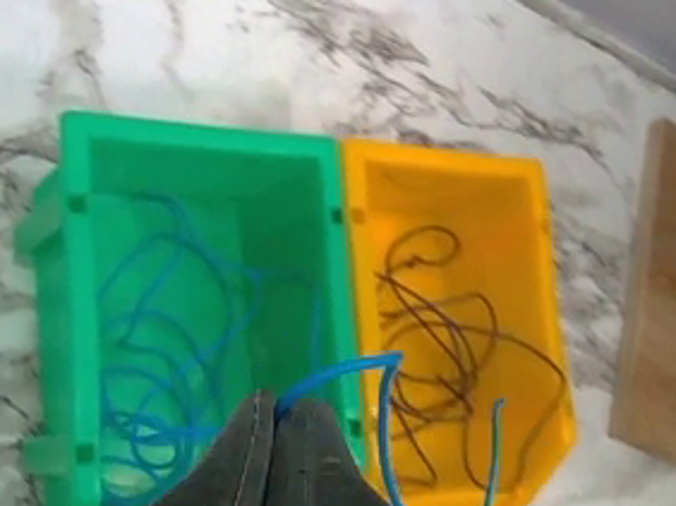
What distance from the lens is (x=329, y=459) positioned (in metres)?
0.111

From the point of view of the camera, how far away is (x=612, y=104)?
0.632 meters

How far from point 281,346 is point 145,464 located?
8.0 centimetres

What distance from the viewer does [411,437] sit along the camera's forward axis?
18.97 inches

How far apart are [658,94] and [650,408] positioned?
22.4 cm

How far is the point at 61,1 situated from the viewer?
0.437 m

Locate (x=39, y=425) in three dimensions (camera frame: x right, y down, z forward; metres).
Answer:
(-0.126, 0.073, 0.390)

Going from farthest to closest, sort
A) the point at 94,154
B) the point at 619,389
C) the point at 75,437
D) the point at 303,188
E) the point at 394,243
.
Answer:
the point at 619,389 → the point at 394,243 → the point at 303,188 → the point at 94,154 → the point at 75,437

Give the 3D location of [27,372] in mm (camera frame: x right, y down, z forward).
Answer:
(-131, 51, 393)

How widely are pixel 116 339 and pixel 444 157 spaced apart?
0.556ft

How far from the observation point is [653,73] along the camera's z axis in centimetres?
66.3

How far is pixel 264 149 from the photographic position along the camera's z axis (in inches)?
15.10

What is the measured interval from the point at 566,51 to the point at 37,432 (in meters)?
0.412

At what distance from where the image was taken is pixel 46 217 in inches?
13.88

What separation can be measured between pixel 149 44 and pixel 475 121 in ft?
0.666

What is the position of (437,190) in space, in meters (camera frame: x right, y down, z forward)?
(0.049, -0.030, 0.466)

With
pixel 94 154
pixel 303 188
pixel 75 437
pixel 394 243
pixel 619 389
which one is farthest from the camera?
pixel 619 389

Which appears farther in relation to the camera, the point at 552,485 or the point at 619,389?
the point at 619,389

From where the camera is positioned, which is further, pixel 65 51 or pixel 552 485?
pixel 552 485

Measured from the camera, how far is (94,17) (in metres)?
0.444

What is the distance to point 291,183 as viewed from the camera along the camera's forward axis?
416mm

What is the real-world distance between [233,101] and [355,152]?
9.6 centimetres
